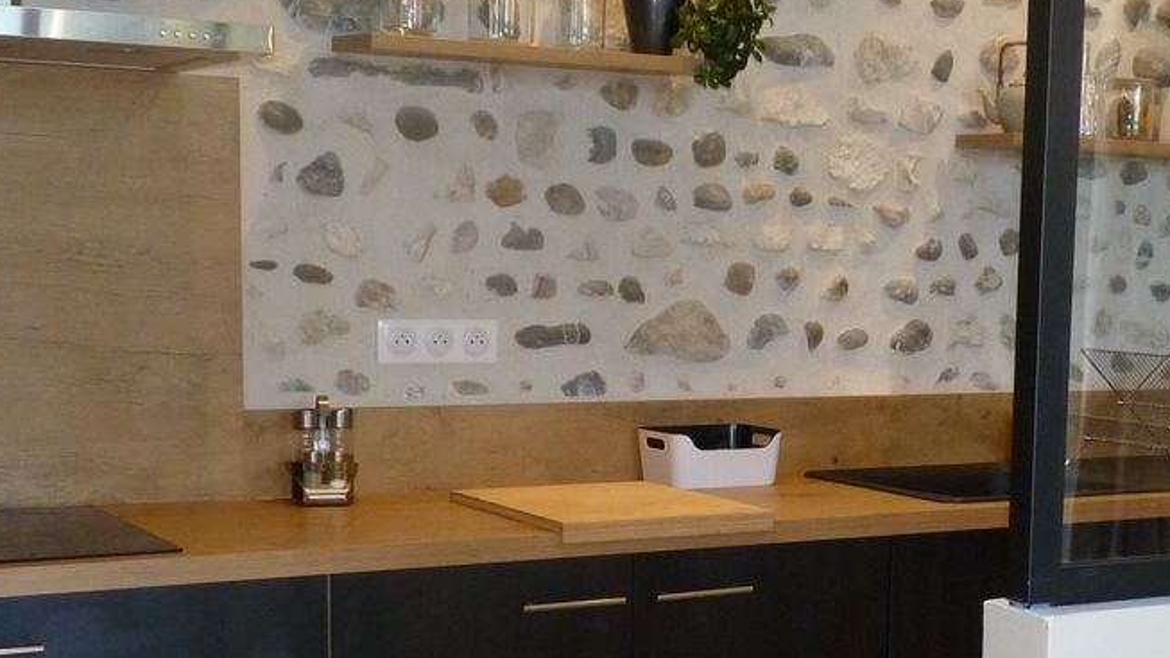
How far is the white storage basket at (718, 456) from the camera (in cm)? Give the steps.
Edges: (638, 457), (780, 454)
Physical size ≈ 27.5 cm
Size in pixels = √((780 - 638)² + (457 - 454)²) = 142 px
Focal length ≈ 2010 px
Distance from the camera = focal length · physical size / size in pixels = 2010 · 27.5 / 142 = 389.3 cm
